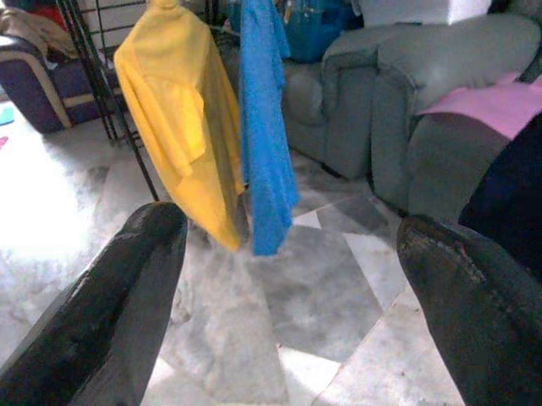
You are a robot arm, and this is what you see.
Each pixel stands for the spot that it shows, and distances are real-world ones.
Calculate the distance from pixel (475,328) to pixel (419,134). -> 90.6cm
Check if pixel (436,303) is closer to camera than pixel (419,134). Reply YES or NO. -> YES
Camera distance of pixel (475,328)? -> 7.0cm
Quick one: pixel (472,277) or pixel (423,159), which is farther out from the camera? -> pixel (423,159)
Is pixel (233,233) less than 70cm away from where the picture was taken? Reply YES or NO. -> NO
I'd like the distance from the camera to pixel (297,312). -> 92.1cm
